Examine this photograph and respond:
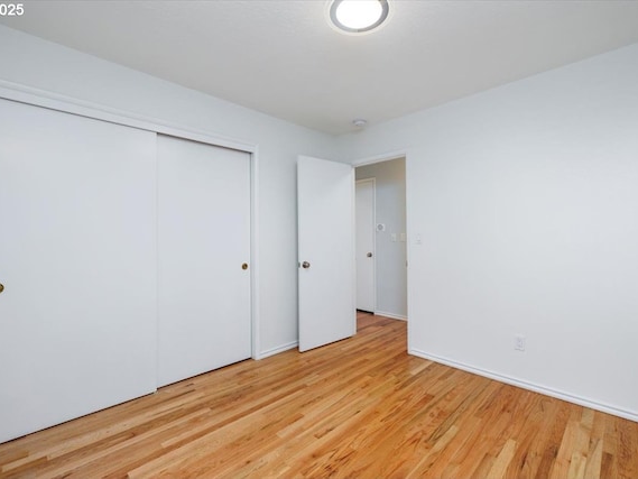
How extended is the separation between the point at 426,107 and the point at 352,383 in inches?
104

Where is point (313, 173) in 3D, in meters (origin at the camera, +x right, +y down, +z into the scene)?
(-0.05, -0.72, 3.33)

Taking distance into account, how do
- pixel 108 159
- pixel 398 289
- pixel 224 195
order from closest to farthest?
pixel 108 159 < pixel 224 195 < pixel 398 289

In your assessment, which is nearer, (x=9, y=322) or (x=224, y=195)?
(x=9, y=322)

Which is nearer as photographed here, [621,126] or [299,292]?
[621,126]

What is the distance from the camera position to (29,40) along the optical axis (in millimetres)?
1953

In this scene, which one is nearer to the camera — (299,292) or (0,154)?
(0,154)

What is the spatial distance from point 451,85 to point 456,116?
35cm

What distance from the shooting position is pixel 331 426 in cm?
195

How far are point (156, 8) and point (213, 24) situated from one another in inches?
11.5

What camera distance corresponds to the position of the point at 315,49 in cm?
203

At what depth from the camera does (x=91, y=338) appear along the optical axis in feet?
7.12

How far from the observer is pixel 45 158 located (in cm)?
201

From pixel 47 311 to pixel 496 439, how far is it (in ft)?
9.53

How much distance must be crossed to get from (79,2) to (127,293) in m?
1.78

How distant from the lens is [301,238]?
325cm

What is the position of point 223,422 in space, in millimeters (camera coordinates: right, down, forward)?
(-625, 1208, 2037)

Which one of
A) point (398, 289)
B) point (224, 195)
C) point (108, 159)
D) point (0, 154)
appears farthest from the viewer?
point (398, 289)

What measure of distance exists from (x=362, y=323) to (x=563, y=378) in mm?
2374

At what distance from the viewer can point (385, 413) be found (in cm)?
209

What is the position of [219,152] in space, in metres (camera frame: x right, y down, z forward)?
(-0.92, -0.81, 2.86)

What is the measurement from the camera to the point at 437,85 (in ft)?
8.19

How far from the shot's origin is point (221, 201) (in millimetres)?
2859
